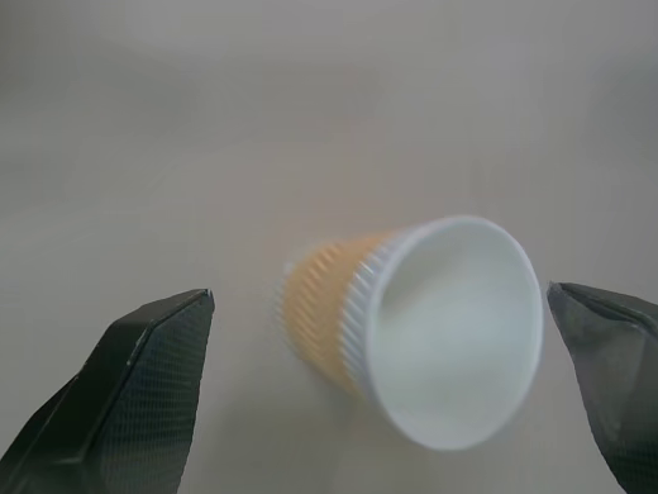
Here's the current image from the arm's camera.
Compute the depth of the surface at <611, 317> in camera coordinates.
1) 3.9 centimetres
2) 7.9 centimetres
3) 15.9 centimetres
2) 7.9 centimetres
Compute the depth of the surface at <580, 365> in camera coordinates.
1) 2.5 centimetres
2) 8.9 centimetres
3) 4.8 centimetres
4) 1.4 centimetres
2) 8.9 centimetres
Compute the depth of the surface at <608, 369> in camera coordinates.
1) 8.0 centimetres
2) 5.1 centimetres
1) 8.0 centimetres
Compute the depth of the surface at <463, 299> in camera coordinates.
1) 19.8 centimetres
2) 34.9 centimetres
1) 19.8 centimetres
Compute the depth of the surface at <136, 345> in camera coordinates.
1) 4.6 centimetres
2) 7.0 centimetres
2) 7.0 centimetres
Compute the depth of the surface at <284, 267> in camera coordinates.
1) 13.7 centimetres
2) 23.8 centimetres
2) 23.8 centimetres
